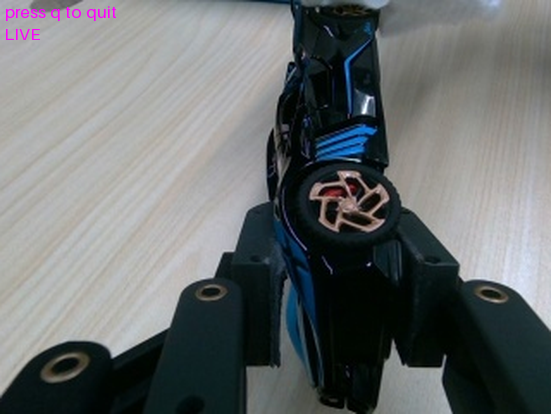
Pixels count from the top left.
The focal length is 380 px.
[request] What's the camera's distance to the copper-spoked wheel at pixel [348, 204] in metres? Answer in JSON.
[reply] {"estimate_m": 0.068}
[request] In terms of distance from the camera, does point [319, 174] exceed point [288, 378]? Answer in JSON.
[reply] {"estimate": false}
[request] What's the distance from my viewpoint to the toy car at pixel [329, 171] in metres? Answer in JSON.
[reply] {"estimate_m": 0.073}
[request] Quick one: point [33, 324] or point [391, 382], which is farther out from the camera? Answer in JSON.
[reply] {"estimate": "point [33, 324]"}
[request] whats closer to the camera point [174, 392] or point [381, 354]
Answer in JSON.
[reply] {"estimate": "point [174, 392]"}
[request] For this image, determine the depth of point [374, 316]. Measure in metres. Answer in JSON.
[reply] {"estimate_m": 0.073}
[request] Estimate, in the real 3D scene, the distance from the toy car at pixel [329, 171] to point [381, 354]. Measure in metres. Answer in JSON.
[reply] {"estimate_m": 0.039}
